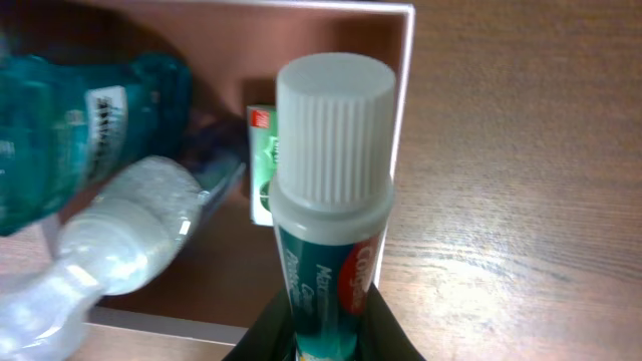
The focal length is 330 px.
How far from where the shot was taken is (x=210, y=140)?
0.727 ft

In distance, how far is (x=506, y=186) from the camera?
0.24 m

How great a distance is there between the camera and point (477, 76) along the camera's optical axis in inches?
8.45

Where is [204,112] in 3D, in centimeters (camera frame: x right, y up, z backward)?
(-8.4, 4.9, -24.0)

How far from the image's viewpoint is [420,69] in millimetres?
217

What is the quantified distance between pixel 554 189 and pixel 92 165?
295mm

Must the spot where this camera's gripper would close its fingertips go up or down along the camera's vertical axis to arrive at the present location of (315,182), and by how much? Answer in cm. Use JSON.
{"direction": "up", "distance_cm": 3.4}

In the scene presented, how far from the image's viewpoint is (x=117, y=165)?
179 mm

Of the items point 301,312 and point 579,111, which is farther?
point 579,111

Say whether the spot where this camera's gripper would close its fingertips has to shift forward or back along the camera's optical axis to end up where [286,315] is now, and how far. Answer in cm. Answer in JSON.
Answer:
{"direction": "back", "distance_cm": 2.3}

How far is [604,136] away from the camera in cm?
22.0

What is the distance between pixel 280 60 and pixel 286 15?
0.03 metres

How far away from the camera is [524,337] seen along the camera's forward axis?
0.953ft

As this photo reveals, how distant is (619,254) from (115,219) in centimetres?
34.2

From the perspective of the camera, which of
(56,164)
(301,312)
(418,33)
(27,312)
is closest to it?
(301,312)

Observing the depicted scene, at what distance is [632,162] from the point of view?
0.22 metres

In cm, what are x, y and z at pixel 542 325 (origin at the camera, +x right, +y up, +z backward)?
(19.7, -12.8, -28.3)

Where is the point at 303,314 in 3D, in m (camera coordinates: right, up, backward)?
(-0.003, -0.028, -0.068)

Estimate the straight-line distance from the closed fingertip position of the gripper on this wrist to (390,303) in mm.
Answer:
221

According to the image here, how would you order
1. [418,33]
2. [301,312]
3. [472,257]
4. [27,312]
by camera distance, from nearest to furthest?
[301,312] → [27,312] → [418,33] → [472,257]

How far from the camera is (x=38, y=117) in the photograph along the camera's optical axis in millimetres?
124

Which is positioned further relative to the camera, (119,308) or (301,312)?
(119,308)

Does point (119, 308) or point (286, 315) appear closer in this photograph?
point (286, 315)

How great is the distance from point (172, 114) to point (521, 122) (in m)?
0.24

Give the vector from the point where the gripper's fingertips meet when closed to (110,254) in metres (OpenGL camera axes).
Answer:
(-0.087, 0.003, -0.042)

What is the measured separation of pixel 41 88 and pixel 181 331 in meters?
0.16

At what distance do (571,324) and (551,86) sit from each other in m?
0.21
